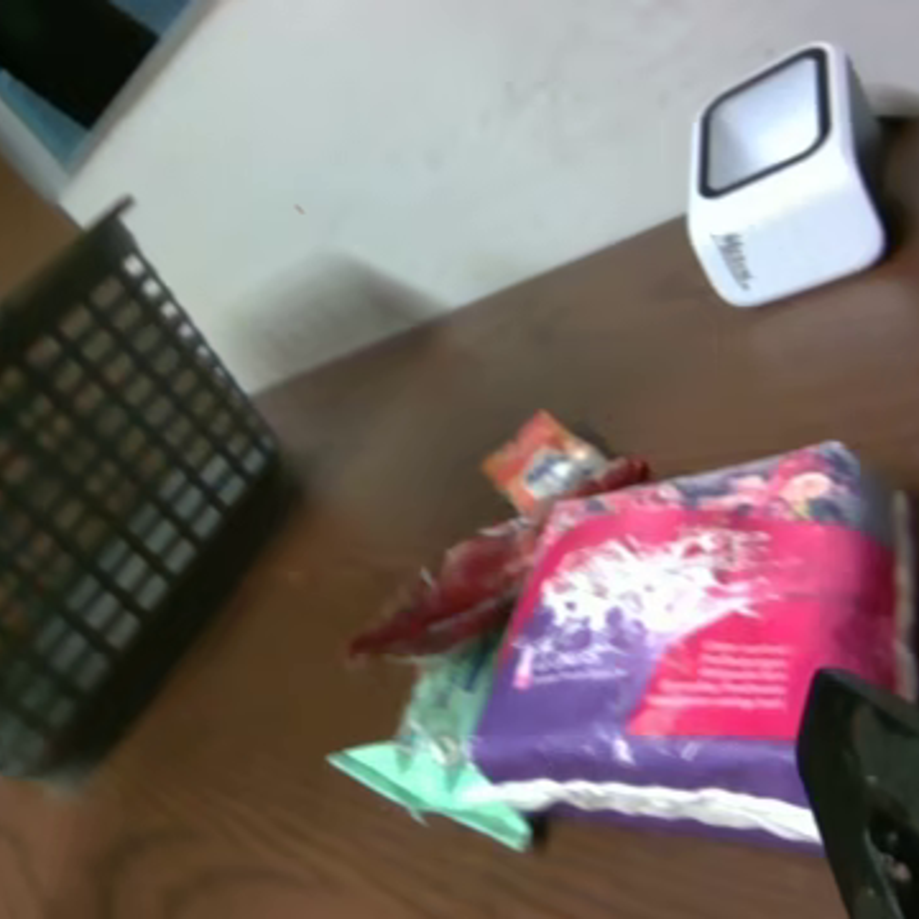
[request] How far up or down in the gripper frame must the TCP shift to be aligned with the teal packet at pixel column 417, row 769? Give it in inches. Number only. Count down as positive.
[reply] 7
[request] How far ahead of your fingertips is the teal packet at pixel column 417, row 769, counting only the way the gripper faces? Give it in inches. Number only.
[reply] 7
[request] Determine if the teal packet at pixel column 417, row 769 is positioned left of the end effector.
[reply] no
